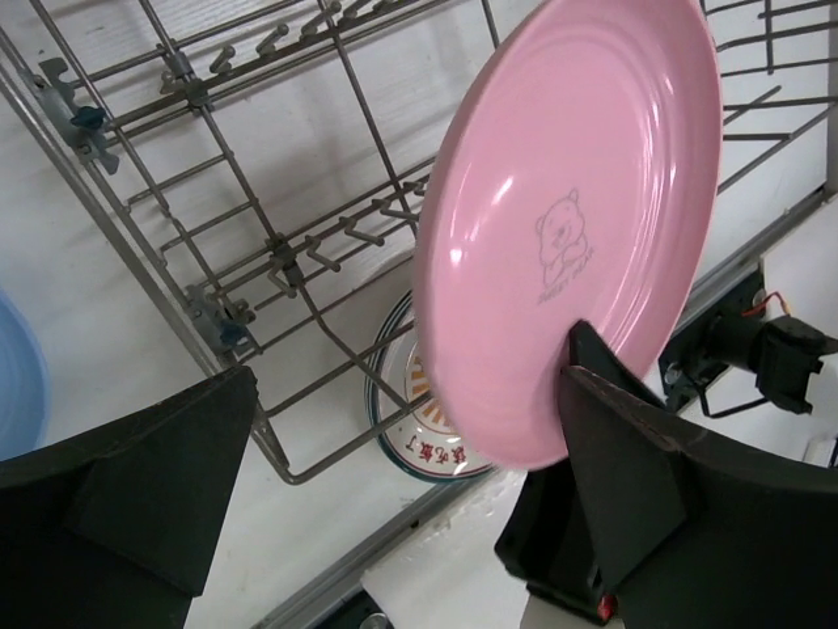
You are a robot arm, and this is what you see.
Point to the pink plate.

column 576, row 223

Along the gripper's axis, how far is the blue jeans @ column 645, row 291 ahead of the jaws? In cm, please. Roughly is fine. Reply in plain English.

I'd need a view that shows the blue jeans, and this one doesn't.

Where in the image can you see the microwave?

The camera can't see the microwave from here.

